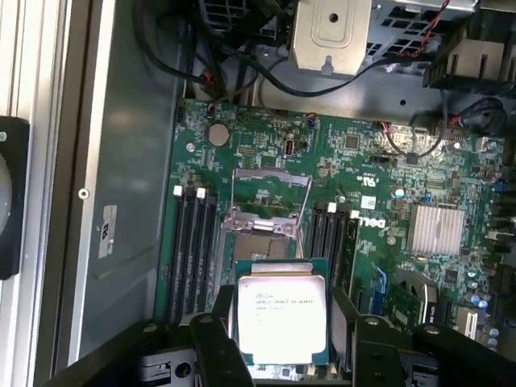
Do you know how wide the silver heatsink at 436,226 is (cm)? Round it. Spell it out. Five centimetres.
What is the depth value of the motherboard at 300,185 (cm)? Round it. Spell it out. Twenty-nine centimetres.
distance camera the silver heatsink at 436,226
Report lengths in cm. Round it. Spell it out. Twenty-eight centimetres.
